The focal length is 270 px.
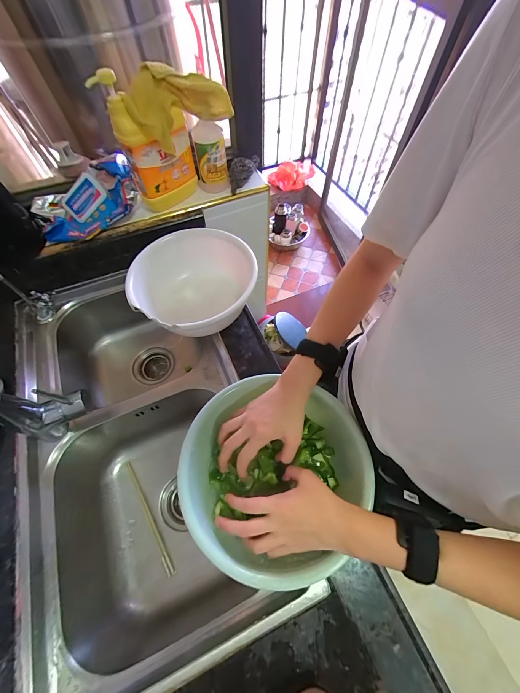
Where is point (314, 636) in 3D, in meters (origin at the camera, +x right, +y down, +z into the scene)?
(0.068, 0.366, 0.339)

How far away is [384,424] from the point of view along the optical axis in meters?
0.309

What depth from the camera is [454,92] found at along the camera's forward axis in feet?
0.606

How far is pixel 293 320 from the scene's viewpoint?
1.180m

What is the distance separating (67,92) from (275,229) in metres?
1.324

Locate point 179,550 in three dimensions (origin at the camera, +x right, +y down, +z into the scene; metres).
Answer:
(-0.164, 0.414, 0.545)

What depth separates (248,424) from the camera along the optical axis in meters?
0.367

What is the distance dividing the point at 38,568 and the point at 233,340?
18.26 inches

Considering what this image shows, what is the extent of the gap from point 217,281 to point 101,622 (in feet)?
2.096

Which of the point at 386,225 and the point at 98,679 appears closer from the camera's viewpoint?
the point at 386,225

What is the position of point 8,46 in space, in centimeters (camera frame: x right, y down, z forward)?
(-63.0, -75.1, 67.1)

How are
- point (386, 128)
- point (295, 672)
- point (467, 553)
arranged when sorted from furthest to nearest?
point (386, 128) → point (295, 672) → point (467, 553)

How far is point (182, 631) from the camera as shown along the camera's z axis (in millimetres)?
422

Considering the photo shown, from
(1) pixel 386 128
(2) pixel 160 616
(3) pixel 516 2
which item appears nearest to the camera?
(3) pixel 516 2

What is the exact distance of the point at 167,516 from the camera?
1.871 feet

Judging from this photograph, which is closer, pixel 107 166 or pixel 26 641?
pixel 26 641

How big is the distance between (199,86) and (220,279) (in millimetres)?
388

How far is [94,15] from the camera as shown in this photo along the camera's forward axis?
2.121 ft

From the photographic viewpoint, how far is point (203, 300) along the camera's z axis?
61.4 centimetres

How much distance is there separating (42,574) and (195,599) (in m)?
0.255

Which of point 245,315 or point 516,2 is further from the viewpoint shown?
point 245,315

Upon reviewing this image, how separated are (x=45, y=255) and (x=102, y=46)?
60.4 centimetres

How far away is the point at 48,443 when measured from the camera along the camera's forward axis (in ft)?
1.558
